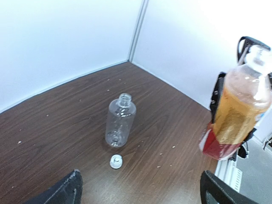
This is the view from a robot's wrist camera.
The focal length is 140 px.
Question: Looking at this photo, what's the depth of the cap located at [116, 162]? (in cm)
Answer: Roughly 35.6 centimeters.

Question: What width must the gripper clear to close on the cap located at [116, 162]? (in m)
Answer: I'd say 0.034 meters.

